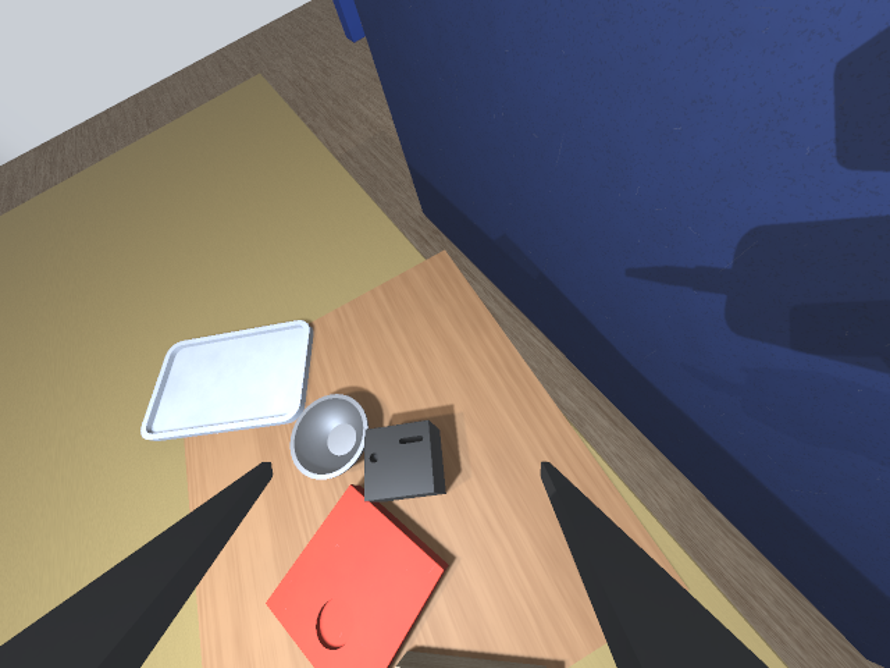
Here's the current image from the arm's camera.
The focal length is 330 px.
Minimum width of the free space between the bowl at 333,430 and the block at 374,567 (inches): 0.5
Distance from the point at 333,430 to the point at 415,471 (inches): 5.7
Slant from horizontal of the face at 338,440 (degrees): 0
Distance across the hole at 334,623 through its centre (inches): 1.5
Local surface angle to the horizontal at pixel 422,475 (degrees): 0
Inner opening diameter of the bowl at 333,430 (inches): 3.3
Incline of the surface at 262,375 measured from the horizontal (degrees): 0
